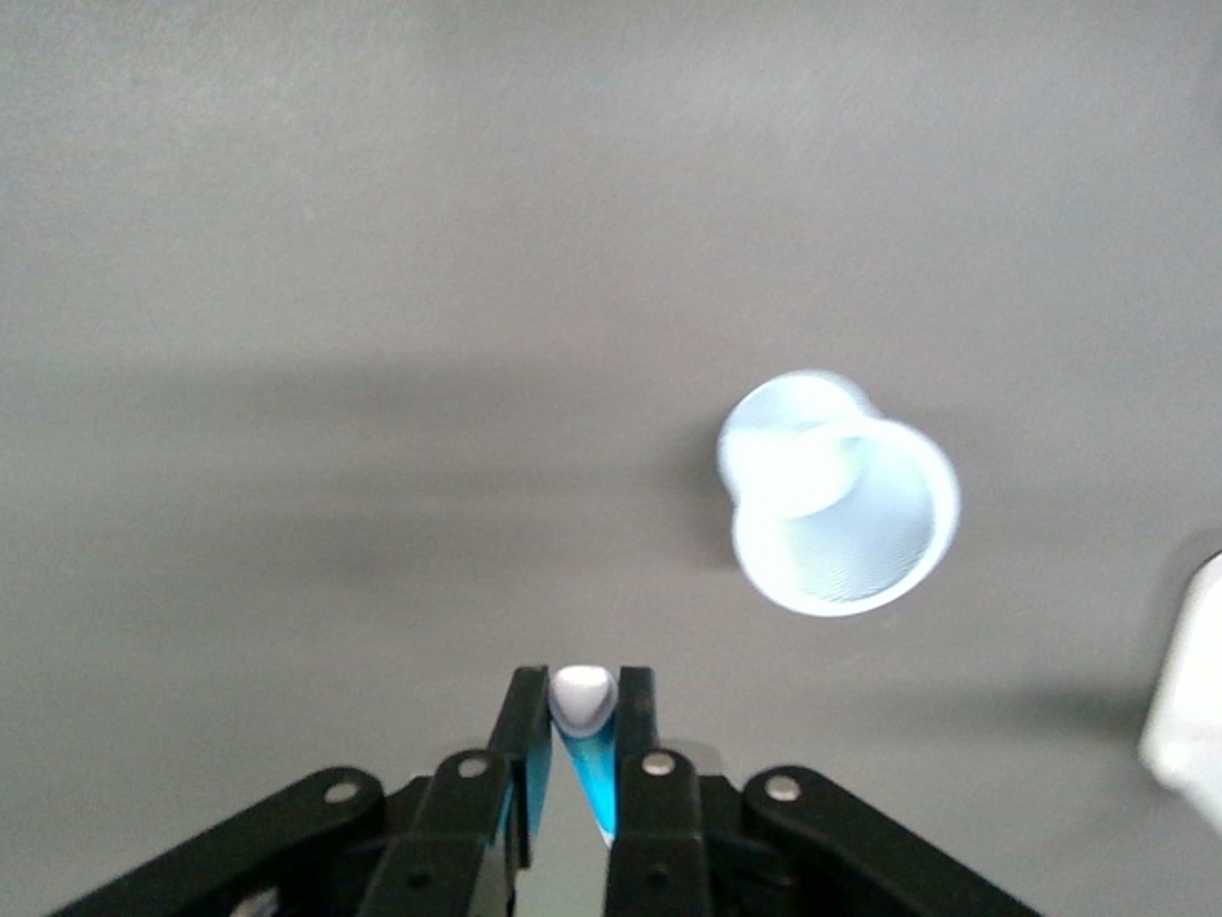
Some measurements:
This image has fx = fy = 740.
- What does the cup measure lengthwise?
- approximately 4.9 inches
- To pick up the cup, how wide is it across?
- approximately 3.5 inches
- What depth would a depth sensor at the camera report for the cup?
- approximately 15.1 inches
